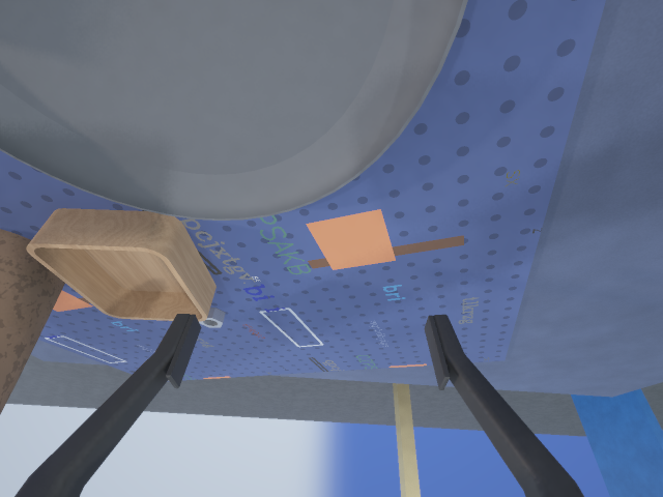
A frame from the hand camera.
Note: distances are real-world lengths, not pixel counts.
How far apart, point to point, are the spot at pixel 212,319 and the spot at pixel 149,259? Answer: 6.7 centimeters.
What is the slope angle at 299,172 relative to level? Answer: 24°.
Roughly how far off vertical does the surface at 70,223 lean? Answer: 0°.
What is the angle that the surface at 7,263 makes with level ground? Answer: 85°.
